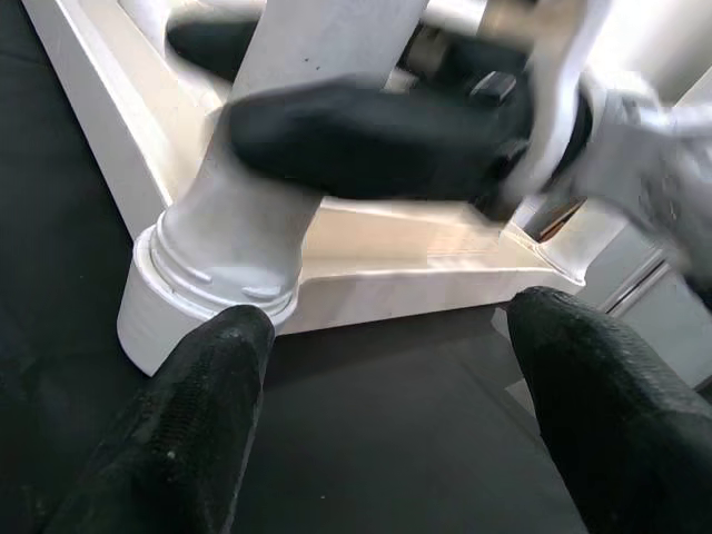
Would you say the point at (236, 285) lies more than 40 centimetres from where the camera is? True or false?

False.

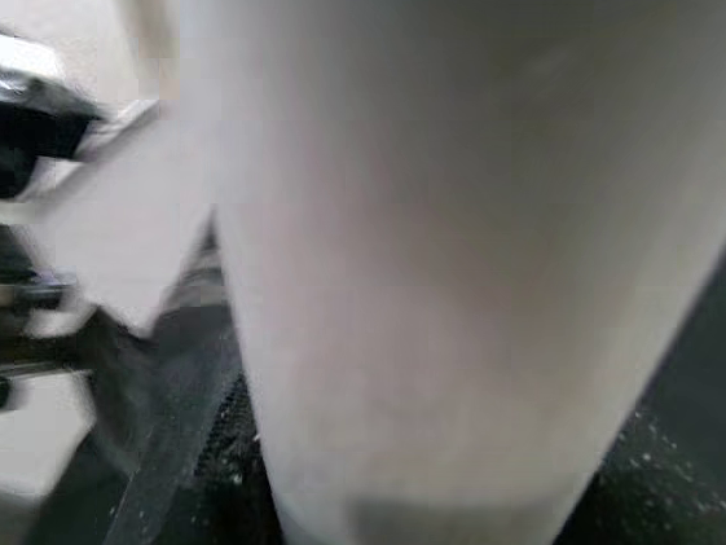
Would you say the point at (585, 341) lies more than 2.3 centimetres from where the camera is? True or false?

True.

